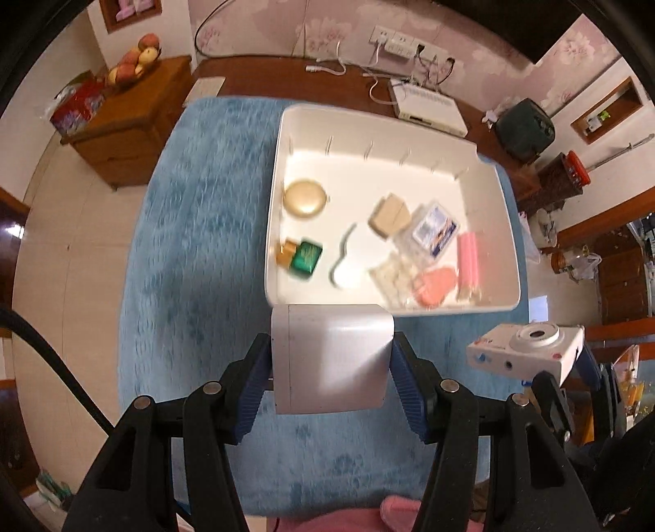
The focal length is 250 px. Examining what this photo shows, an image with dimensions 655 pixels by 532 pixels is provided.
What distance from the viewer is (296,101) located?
35.2cm

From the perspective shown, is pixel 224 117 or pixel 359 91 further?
pixel 359 91

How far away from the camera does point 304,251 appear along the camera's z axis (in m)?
0.269

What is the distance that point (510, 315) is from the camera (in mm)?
354

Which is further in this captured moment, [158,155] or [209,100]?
[158,155]

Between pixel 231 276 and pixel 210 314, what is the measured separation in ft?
0.174

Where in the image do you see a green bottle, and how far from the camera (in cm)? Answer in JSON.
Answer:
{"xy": [305, 258], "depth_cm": 26.8}

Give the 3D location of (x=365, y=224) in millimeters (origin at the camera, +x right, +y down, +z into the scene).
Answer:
(50, -66, 330)

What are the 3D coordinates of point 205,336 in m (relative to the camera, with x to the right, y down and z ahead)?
(-0.145, 0.074, 0.267)

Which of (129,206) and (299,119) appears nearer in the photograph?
(299,119)

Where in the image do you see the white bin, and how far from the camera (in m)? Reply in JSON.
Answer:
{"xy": [508, 246], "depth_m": 0.280}

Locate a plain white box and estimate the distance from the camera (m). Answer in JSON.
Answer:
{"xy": [330, 360], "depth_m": 0.106}

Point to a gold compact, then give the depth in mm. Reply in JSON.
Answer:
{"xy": [305, 199], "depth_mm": 306}

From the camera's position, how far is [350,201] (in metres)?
0.332

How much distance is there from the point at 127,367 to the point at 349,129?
0.433m

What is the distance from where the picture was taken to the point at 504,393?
1.064 feet

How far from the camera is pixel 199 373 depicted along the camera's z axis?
0.842 ft

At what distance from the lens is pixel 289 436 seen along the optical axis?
0.853 feet

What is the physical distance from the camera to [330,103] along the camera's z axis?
0.743m

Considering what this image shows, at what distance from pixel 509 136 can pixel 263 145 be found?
120.5cm

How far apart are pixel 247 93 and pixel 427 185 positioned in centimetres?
75.1
